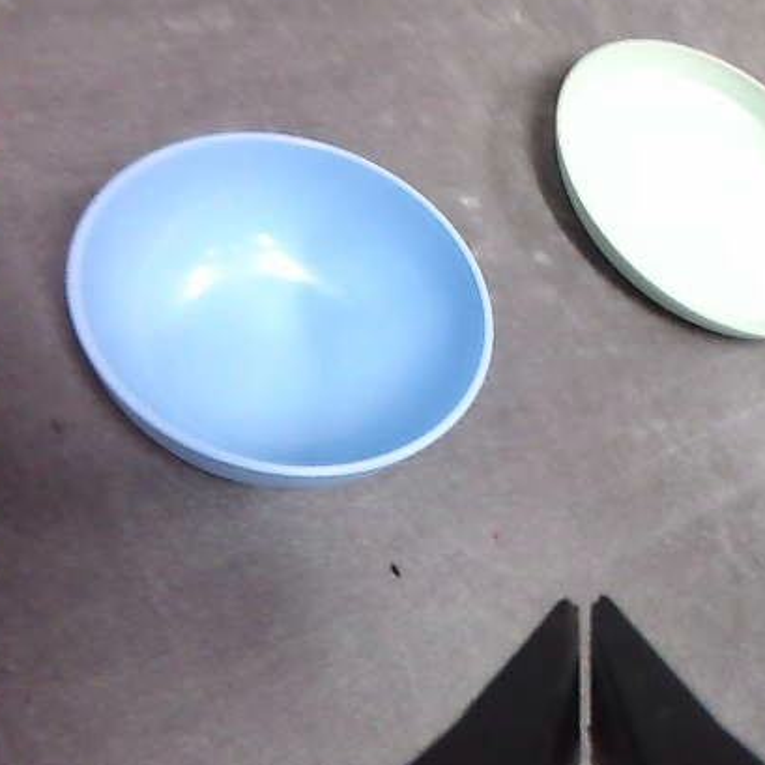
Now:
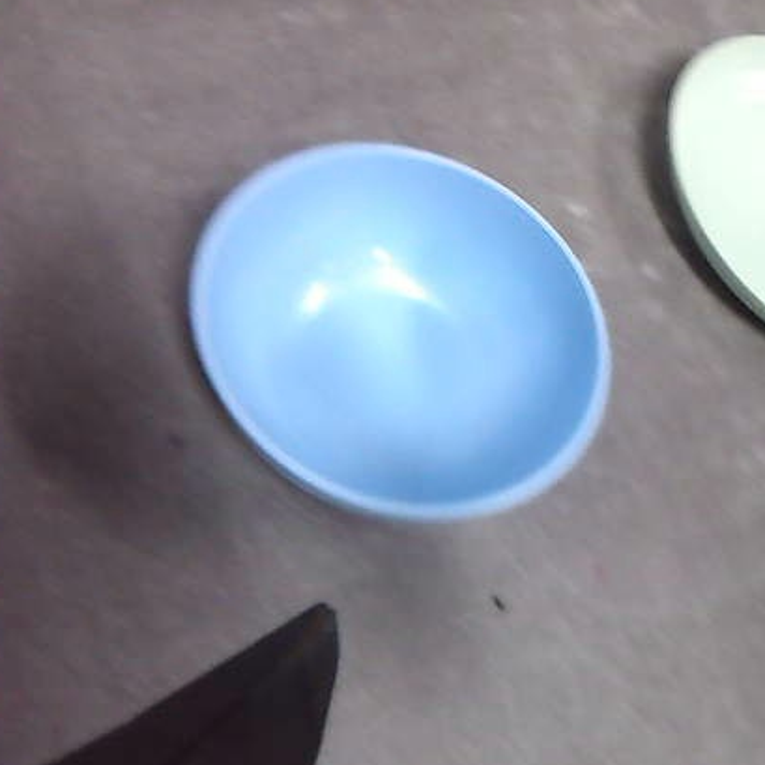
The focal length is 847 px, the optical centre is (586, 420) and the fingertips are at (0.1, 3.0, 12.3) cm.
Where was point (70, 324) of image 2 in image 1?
out of view
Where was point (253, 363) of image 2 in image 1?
[133, 344]
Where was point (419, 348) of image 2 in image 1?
[304, 328]
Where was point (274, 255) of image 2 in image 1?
[152, 240]
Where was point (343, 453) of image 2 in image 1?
[227, 423]
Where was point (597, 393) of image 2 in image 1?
[485, 362]
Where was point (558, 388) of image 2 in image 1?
[444, 358]
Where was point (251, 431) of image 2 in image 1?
[132, 404]
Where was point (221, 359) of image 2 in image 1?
[99, 340]
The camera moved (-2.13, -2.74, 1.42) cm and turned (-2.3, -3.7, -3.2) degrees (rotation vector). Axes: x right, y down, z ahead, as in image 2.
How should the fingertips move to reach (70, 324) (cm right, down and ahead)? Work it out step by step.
In image 1: out of view, so can't triangulate
Depth by eye ≈ 29.1 cm
Right of the camera = (x − centre x) × depth / focal length = (70 − 586) × 29.1 / 847 = -17.7 cm
Down from the camera = (y − centre y) × depth / focal length = (324 − 420) × 29.1 / 847 = -3.3 cm
From the fingertips = (right, down, depth) − fingertips = (-17.7, -3.3, 29.1) − (0.1, 3.0, 12.3) = (-17.8, -6.3, 16.8) cm
Between the fingers? no
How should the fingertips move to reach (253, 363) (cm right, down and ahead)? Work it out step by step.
In image 1: (133, 344)
Lens distortion: small
With the camera's turn undone = (133, 344) rotated by (2.3, 3.7, 3.2) degrees = (205, 289)
Disparity in y = 289 − 363 = -74 px
Pixels from centre = 289 − 420 = -131 px
Depth = (focal length × move down − pixels from centre × move ahead) / disparity = (847 × (-2.74) − (-131) × 1.42) / (-74) = (-2320.78 − (-186.02)) / (-74) = -2134.76 / (-74) = 28.8 cm
Right of the camera = (x − centre x) × depth / focal length = (253 − 586) × 28.8 / 847 = -11.3 cm
Down from the camera = (y − centre y) × depth / focal length = (363 − 420) × 28.8 / 847 = -1.9 cm
From the fingertips = (right, down, depth) − fingertips = (-11.3, -1.9, 28.8) − (0.1, 3.0, 12.3) = (-11.4, -4.9, 16.5) cm
Between the fingers? no
